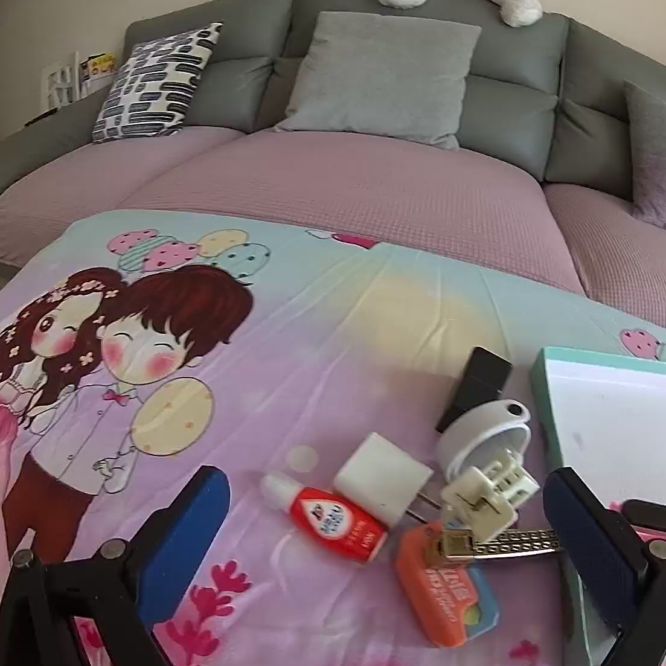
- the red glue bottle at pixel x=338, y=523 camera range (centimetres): 18
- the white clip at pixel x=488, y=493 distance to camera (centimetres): 17
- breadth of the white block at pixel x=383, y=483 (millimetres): 42
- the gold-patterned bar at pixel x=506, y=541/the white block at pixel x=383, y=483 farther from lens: white block
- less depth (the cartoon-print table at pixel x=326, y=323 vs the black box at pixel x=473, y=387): black box
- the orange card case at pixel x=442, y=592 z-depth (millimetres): 159
